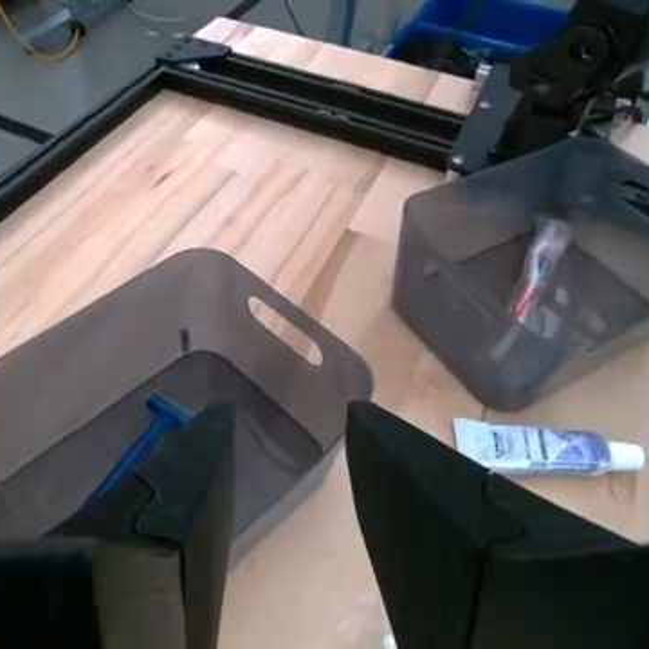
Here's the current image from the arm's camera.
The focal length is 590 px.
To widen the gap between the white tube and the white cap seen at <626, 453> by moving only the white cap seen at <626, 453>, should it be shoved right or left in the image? right
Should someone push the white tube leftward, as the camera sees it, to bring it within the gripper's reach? yes
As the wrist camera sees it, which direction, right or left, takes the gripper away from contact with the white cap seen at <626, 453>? left
